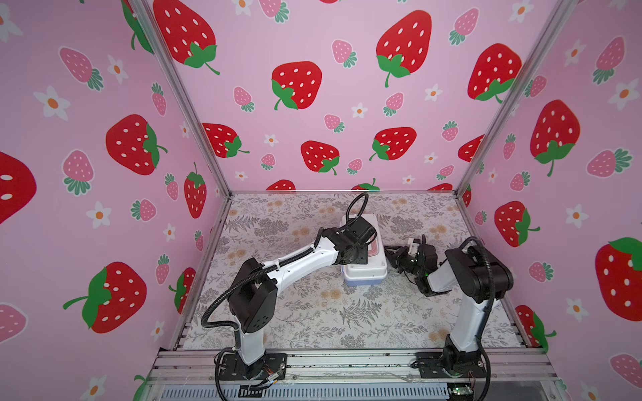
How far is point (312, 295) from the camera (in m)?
0.907
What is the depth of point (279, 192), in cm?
126.5
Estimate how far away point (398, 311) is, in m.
0.868
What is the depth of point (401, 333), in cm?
82.2
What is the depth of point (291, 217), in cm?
114.3
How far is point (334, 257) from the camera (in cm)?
58.7
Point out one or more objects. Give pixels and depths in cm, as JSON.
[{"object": "aluminium base rail frame", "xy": [389, 363], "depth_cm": 77.2}]
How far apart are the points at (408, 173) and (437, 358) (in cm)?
79.0
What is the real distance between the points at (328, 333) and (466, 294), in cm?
46.7
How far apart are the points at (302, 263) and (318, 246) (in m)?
0.063
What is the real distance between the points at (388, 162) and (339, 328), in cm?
74.7
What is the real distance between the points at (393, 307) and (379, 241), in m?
0.241
